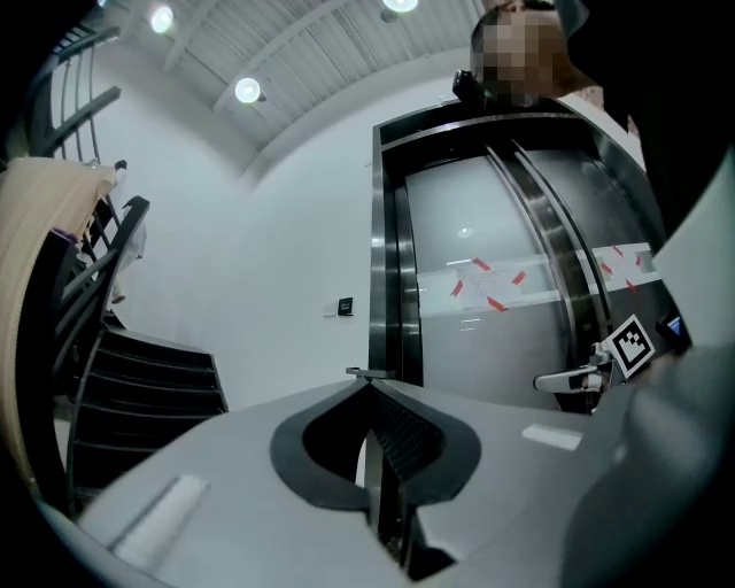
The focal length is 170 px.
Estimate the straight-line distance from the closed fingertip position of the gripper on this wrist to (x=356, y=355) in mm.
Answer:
776

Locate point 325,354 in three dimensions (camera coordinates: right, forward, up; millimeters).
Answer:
(-237, 920, -347)

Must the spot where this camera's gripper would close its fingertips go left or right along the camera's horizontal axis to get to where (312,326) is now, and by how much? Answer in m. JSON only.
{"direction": "left", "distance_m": 0.346}

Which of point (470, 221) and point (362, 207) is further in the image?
point (362, 207)

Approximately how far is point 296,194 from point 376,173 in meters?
1.135

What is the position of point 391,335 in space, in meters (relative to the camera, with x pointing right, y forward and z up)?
(0.104, 0.767, -0.198)

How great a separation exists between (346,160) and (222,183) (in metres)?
3.080

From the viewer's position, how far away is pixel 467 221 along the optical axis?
982 mm

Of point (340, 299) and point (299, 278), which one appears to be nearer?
point (340, 299)

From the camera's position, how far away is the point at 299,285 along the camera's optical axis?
1.205 m

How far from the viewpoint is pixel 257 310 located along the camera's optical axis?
1.365m

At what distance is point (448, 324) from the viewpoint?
85.8cm

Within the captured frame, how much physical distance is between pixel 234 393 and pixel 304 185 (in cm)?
229.1

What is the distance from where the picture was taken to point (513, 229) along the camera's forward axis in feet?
2.722

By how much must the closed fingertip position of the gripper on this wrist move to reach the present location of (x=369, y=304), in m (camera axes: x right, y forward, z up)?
(-0.002, 0.782, -0.012)

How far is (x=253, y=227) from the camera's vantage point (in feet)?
6.735

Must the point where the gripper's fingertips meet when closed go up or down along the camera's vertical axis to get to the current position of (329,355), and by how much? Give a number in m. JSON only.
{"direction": "down", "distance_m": 0.294}

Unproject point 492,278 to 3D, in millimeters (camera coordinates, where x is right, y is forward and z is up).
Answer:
(670, 820, 75)

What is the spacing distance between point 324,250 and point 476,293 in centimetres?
100.8

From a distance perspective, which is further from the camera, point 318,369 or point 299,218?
point 299,218

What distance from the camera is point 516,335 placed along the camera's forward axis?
0.683 m

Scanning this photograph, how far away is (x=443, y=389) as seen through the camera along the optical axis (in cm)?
76.3

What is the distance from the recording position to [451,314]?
2.841 feet

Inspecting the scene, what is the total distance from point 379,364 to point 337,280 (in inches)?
22.79

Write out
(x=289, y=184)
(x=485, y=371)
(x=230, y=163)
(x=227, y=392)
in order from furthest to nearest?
(x=230, y=163), (x=289, y=184), (x=227, y=392), (x=485, y=371)

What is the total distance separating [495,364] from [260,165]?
216.81 inches

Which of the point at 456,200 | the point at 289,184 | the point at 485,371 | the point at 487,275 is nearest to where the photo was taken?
the point at 485,371
